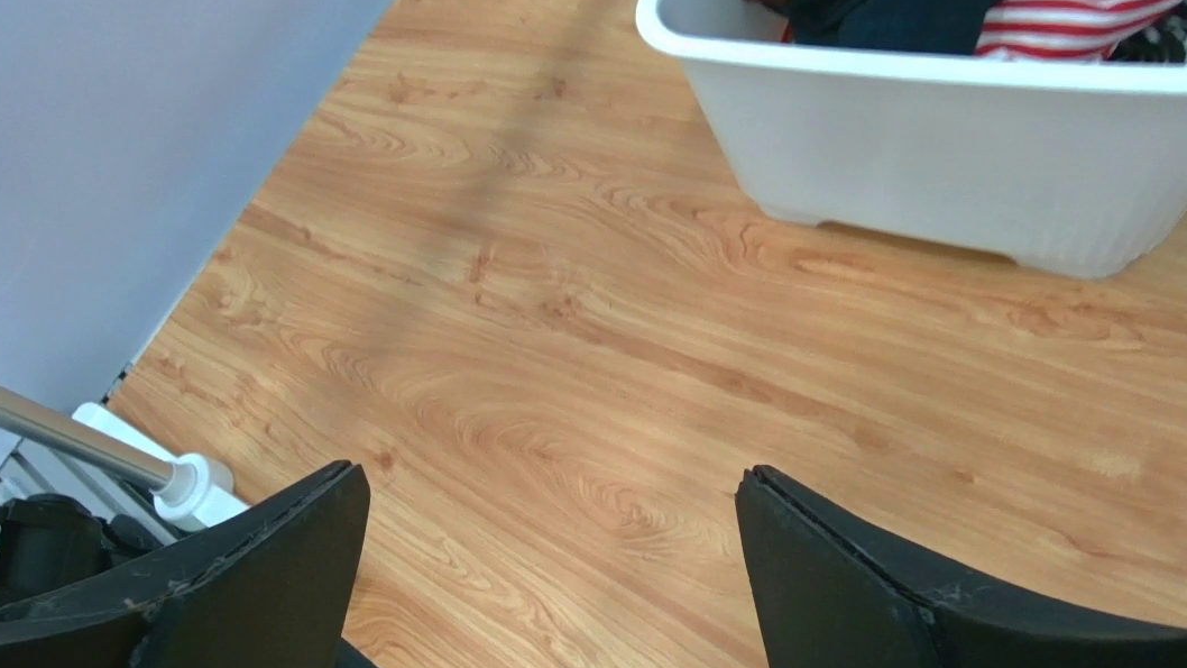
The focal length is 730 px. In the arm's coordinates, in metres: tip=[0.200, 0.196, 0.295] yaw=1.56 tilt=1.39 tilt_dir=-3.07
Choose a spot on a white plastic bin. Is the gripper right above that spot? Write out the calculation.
White plastic bin: pixel (1039, 162)
Spot straight below the gripper: (760, 664)
Error right in the picture ≈ 0.162 m
Error up in the picture ≈ 0.183 m
Picture right, in the arm's axes = (cos(yaw), sin(yaw)) = (cos(1.56), sin(1.56)) = (0.011, 1.000)
Picture up, in the arm's axes = (-sin(yaw), cos(yaw)) = (-1.000, 0.011)
Move = error right · picture right + error up · picture up = 0.162 · (0.011, 1.000) + 0.183 · (-1.000, 0.011) = (-0.181, 0.164) m
New position = tip + move = (0.200, 0.196) + (-0.181, 0.164) = (0.019, 0.360) m
Length of the move = √((-0.181)² + 0.164²) = 0.244 m
Lined up (within 0.02 m)? 0.244 ≥ 0.02, so no
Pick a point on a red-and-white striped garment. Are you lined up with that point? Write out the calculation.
Red-and-white striped garment: pixel (1039, 27)
Spot straight below the gripper: (760, 664)
Error right in the picture ≈ 0.172 m
Error up in the picture ≈ 0.231 m
Picture right, in the arm's axes = (cos(yaw), sin(yaw)) = (cos(1.56), sin(1.56)) = (0.011, 1.000)
Picture up, in the arm's axes = (-sin(yaw), cos(yaw)) = (-1.000, 0.011)
Move = error right · picture right + error up · picture up = 0.172 · (0.011, 1.000) + 0.231 · (-1.000, 0.011) = (-0.229, 0.175) m
New position = tip + move = (0.200, 0.196) + (-0.229, 0.175) = (-0.029, 0.371) m
Length of the move = √((-0.229)² + 0.175²) = 0.288 m
Lined up (within 0.02 m)? 0.288 ≥ 0.02, so no
